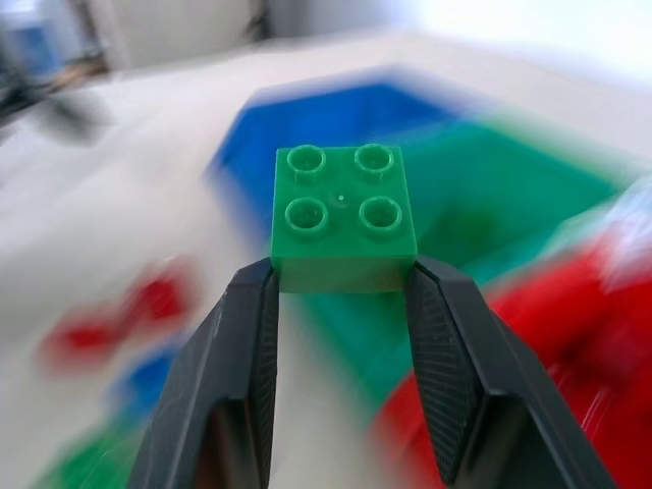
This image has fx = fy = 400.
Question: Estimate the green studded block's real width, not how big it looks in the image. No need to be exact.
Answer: roughly 0.03 m

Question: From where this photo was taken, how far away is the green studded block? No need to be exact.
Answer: roughly 0.09 m

